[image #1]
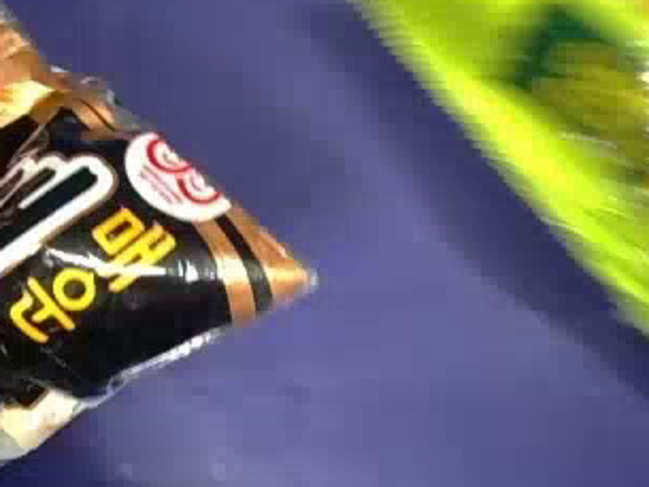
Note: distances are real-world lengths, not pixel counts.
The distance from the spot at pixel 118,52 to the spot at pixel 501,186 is 0.119 metres.
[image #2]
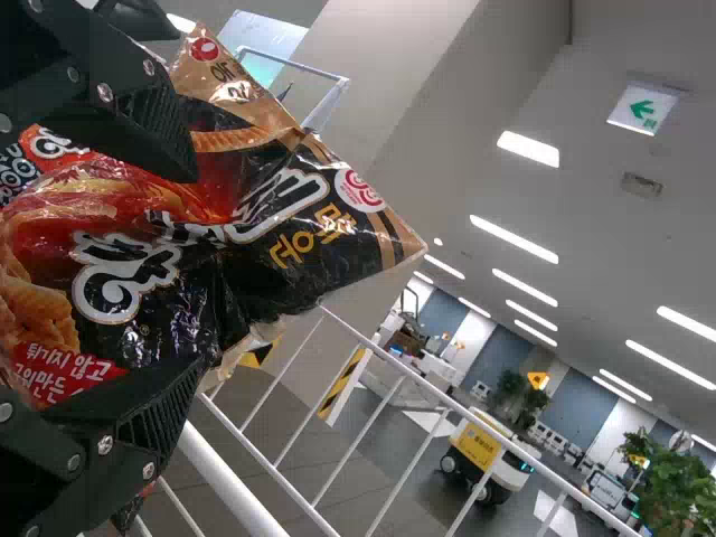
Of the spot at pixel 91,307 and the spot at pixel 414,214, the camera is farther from the spot at pixel 414,214.
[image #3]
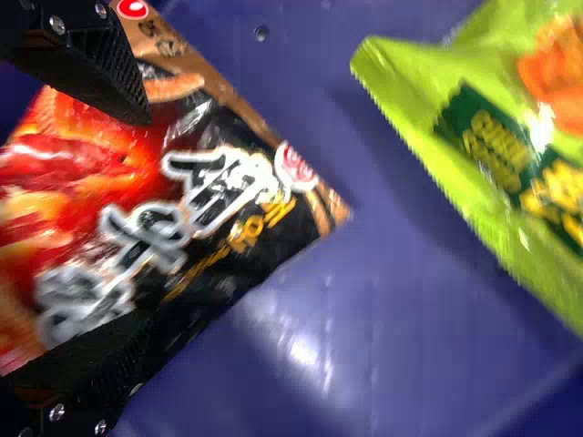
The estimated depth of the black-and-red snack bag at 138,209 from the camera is 0.178 metres.
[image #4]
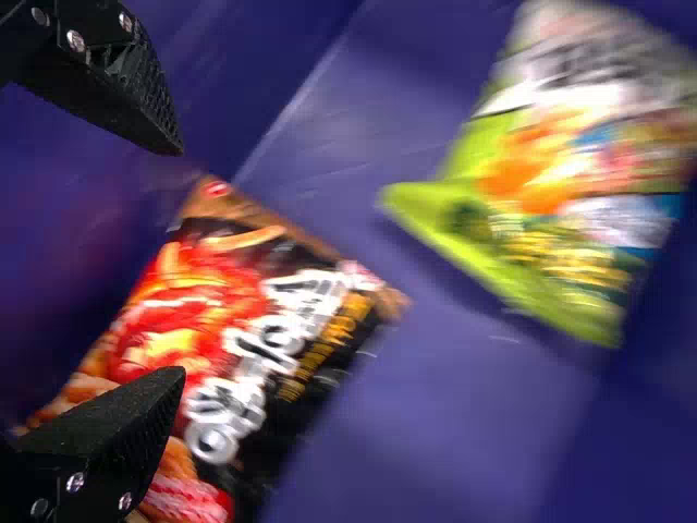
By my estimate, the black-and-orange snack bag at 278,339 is 0.267 metres from the camera.
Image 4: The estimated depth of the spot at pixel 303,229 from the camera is 0.325 metres.
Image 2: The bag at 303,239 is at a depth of 0.181 metres.
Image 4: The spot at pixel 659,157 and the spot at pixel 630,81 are 0.059 metres apart.
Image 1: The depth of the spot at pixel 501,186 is 0.251 metres.
